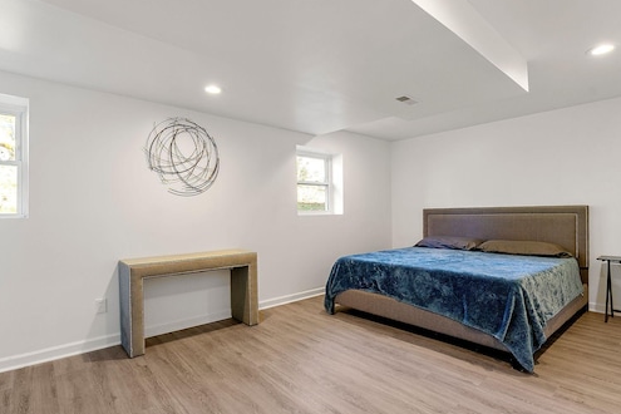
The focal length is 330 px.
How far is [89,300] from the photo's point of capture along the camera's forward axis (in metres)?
2.97

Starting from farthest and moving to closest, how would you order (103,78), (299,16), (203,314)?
(203,314) > (103,78) > (299,16)

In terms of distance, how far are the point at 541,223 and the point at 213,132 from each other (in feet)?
13.7

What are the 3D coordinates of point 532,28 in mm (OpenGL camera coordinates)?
(1507, 1207, -2286)

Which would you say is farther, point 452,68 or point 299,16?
point 452,68

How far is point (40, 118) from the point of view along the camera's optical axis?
2.78 meters

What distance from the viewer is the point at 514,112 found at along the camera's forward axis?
4208 millimetres

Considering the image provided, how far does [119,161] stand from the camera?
3.17 m

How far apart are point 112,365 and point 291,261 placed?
233cm

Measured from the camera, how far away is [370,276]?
3616 mm

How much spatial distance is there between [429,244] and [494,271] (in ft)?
6.23

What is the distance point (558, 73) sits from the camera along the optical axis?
9.94ft

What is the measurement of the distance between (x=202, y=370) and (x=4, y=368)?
5.07ft

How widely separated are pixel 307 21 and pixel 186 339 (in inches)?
115

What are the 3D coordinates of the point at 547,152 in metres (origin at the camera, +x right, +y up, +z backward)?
(3.00, 0.68, -4.20)

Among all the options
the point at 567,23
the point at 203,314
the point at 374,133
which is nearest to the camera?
the point at 567,23

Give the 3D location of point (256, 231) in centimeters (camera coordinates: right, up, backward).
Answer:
(-67, -31, -412)

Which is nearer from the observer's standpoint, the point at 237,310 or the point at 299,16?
the point at 299,16

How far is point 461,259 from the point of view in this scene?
374 cm

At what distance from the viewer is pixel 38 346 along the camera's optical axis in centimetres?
270

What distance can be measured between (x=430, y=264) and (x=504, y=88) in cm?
173

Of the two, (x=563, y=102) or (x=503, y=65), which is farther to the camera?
(x=563, y=102)

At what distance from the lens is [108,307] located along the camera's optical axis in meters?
3.06
